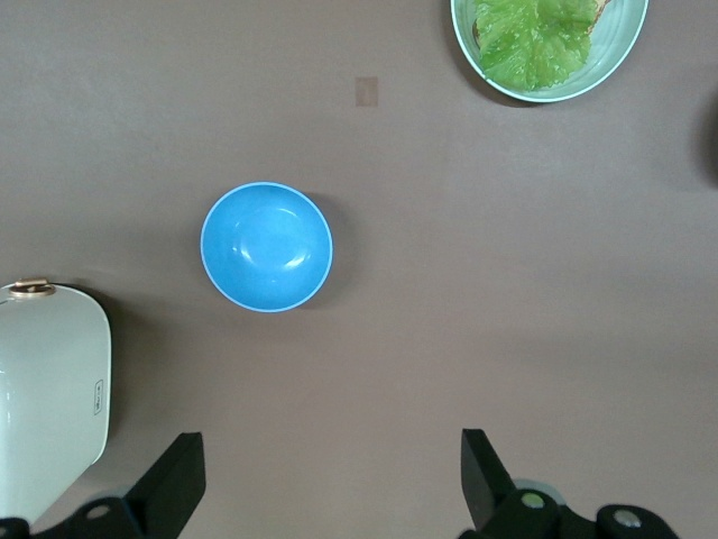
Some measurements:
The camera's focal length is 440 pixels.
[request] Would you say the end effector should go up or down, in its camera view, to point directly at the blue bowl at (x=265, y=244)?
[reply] up
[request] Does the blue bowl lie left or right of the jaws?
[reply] left
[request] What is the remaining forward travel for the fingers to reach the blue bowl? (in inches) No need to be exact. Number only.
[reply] 13
